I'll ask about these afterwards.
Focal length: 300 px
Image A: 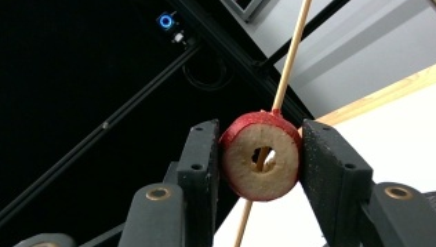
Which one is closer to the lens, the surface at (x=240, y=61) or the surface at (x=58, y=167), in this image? The surface at (x=58, y=167) is in front.
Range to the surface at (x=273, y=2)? The camera is 1.57m from the surface at (x=273, y=2).
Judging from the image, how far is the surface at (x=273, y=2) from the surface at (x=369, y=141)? approx 1.37m
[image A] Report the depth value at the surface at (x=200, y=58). 1.58m from the camera.
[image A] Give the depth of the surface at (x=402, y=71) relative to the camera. I'd estimate 1.40m.
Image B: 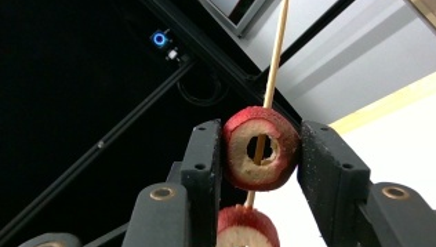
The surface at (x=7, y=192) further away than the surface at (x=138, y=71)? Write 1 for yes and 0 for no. 0
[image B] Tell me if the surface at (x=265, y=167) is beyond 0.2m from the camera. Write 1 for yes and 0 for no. 0
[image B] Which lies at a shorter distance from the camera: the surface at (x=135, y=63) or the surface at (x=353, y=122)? The surface at (x=353, y=122) is the nearer one.
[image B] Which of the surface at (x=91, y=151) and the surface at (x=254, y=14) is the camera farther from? The surface at (x=254, y=14) is further.
